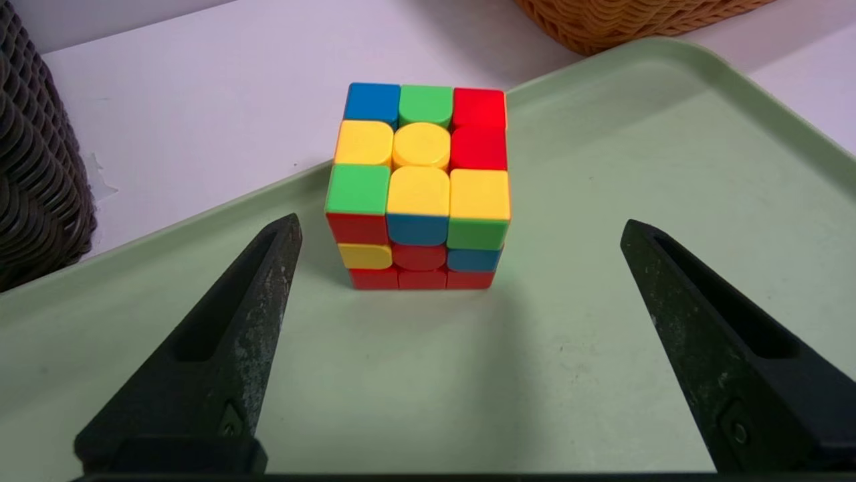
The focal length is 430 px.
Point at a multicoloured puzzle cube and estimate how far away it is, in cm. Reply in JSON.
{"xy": [418, 188], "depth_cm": 13.2}
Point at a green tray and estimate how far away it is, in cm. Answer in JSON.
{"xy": [601, 335], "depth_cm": 16.6}
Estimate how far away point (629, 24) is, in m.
0.223
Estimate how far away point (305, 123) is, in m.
0.226
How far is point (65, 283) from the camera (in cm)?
16.6
